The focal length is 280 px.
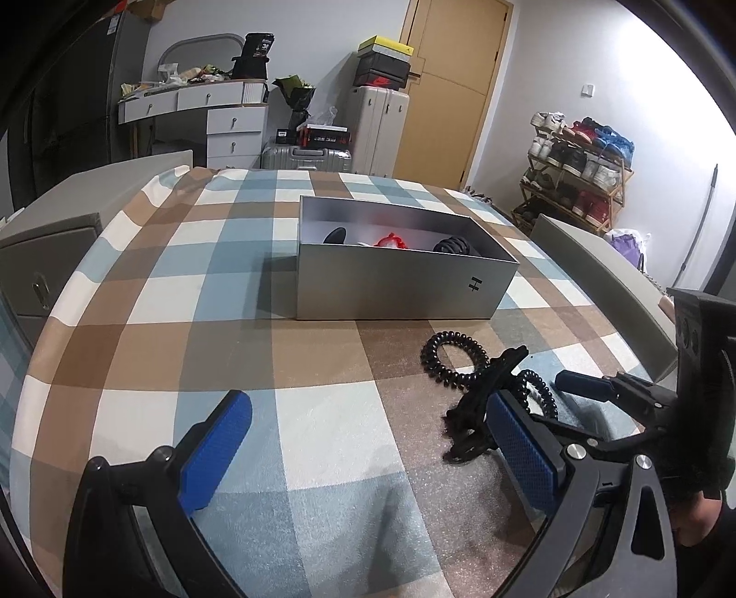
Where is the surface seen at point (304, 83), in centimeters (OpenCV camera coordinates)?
(-40.4, -145.8, 131.3)

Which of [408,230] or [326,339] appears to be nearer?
[326,339]

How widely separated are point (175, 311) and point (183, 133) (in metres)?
2.042

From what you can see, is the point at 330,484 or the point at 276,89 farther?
the point at 276,89

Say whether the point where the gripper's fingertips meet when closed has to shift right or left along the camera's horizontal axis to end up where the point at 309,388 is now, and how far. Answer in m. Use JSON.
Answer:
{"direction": "left", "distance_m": 0.036}

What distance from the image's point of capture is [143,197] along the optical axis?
29.1 centimetres

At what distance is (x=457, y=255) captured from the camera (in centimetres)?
19.9

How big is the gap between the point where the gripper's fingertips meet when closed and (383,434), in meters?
0.042

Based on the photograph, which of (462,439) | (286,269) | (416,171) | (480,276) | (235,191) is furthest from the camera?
(416,171)

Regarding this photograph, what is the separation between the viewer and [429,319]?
24.0cm

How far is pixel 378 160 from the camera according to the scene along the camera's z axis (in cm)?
155.5

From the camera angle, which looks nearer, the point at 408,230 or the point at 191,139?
the point at 408,230

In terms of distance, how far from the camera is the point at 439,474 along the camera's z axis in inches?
5.45

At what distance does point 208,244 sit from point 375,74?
66.94 inches

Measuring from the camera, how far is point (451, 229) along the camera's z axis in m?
0.291

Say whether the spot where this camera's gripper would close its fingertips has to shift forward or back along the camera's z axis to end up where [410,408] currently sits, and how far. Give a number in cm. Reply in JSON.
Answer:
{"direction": "forward", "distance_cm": 4.0}

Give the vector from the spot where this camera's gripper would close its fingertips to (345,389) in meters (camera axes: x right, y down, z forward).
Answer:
(-0.014, 0.012, 0.042)

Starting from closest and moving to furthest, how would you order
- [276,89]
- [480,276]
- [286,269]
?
1. [480,276]
2. [286,269]
3. [276,89]

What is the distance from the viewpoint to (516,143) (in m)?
1.738

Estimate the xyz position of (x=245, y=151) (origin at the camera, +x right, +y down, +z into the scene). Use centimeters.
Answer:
(-71.3, -94.9, 133.5)

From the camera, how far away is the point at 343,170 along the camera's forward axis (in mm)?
1362

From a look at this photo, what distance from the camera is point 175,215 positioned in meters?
0.307

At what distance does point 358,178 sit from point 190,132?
174.5 centimetres

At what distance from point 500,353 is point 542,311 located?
0.123 m

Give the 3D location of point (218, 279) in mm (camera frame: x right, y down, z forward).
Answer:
(-134, -31, 227)

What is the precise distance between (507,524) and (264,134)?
1860 millimetres

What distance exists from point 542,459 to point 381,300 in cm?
16.4
